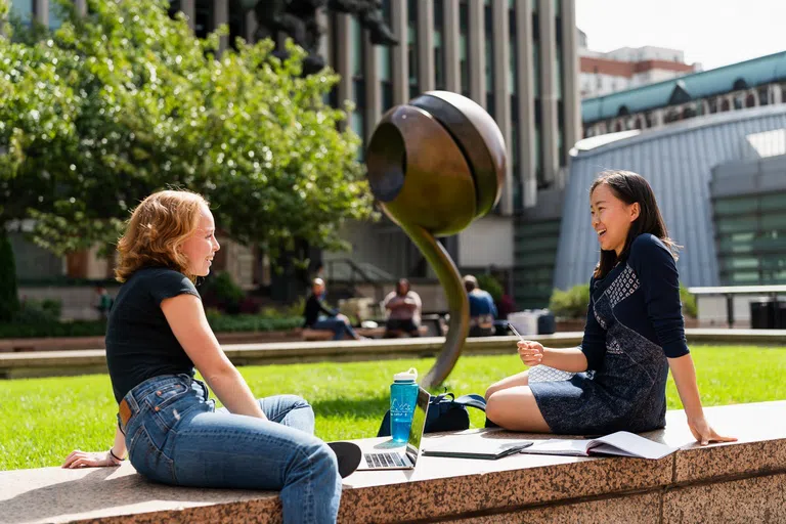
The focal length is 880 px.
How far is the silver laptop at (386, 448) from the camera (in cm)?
355.5
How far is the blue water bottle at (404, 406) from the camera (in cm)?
396.9
